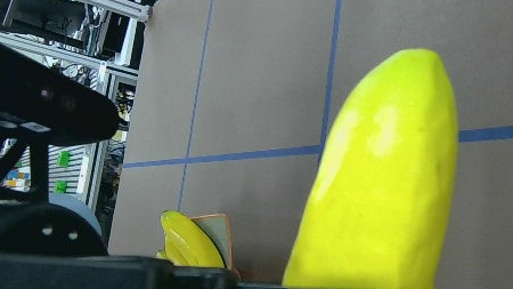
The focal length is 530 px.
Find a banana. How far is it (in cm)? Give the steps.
Location: (376, 211)
Opposite edges: (300, 225), (439, 252)
Apparent span = √((439 - 300)² + (252 - 225)²) = 142 px
True span ≈ 3.7 cm
Distance from the camera = focal length · true span / apparent span = 530 · 3.7 / 142 = 13.8 cm
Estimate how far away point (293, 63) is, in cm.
70.1
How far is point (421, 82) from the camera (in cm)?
14.2
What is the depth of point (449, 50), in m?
0.475
